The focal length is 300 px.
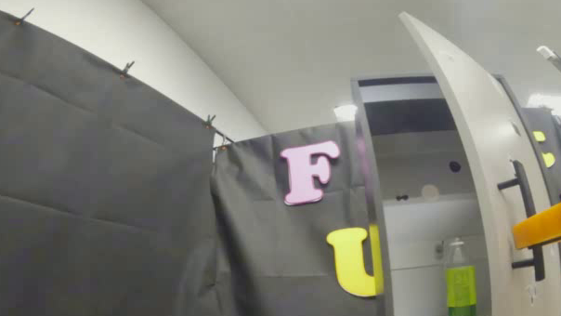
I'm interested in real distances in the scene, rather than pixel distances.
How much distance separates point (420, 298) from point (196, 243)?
0.93 m

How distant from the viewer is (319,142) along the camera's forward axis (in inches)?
59.58

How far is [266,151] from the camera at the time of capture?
1.58 metres

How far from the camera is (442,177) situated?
826 mm

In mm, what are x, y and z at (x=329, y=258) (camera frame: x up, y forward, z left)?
(-454, 1112, -197)

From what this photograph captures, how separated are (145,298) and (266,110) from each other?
291.0 cm

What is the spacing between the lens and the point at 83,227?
0.74 meters

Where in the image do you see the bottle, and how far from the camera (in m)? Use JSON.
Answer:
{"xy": [461, 283], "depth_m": 0.473}

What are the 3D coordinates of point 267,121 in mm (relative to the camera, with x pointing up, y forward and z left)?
(528, 3697, 168)

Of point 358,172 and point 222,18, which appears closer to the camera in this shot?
point 358,172

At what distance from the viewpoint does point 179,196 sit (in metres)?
1.23

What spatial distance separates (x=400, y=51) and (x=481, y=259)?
7.867ft

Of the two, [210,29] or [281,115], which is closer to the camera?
[210,29]

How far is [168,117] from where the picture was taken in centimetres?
136.7

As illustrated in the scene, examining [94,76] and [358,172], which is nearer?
[94,76]

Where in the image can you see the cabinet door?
(485, 208)

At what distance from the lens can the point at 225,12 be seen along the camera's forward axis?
85.99 inches

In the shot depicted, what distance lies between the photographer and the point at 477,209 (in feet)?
2.44

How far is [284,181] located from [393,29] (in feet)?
6.27
